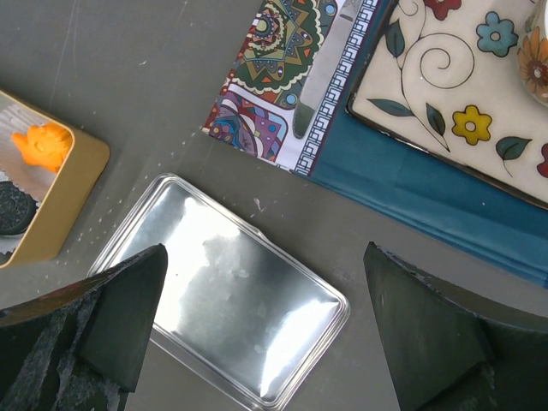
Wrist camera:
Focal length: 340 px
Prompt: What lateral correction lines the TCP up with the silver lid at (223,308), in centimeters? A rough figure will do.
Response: Maybe 4 cm to the left.

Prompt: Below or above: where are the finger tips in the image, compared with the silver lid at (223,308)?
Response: In the image, the finger tips are above the silver lid at (223,308).

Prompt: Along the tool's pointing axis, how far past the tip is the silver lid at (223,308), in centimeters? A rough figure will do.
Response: Something like 4 cm.

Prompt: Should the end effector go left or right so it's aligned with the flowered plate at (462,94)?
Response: The answer is right.

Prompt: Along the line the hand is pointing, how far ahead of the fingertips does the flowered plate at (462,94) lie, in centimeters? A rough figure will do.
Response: About 17 cm along the axis.

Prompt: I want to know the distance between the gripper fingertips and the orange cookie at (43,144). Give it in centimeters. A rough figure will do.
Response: 21 cm from the fingertips.

